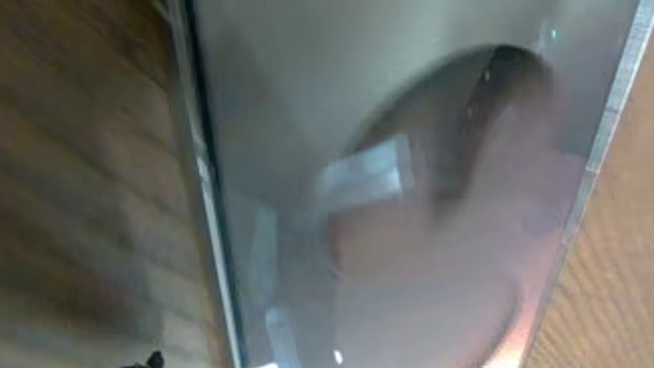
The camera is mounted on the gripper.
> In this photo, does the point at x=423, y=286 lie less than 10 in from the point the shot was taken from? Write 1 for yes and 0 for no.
1
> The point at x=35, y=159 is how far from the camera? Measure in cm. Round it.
Approximately 8 cm
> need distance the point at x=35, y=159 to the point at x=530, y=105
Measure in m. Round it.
Approximately 0.08 m
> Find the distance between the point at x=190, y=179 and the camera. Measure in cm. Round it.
Approximately 9 cm
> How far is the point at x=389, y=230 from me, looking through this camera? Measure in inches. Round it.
Approximately 4 in
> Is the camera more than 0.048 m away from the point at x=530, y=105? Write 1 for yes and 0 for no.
1
